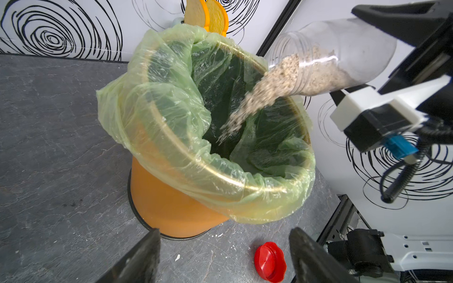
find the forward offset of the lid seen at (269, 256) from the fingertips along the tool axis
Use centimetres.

Approximately 16.1 cm

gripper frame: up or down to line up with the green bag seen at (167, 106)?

Up

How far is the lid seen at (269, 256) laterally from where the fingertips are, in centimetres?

Right 10.7 cm

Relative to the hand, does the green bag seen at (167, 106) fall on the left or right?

Left

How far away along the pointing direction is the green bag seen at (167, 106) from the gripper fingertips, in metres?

Approximately 0.056 m

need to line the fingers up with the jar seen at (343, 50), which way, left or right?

Right

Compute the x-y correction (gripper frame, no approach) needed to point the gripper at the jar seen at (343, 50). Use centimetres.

Right 12.0 cm and up 9.4 cm

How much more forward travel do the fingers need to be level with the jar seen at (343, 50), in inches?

Approximately 4.7 in

